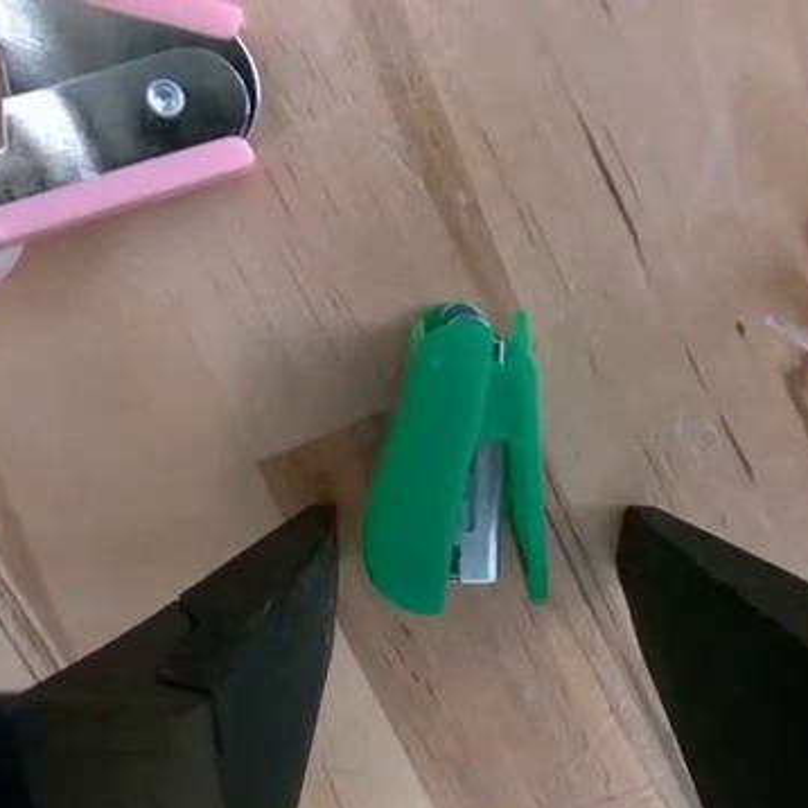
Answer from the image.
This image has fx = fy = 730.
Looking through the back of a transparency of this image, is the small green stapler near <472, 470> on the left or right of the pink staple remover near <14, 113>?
left
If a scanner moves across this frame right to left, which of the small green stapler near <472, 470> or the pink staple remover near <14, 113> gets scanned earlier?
the small green stapler
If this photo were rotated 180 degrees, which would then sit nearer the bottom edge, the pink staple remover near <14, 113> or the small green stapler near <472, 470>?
the pink staple remover
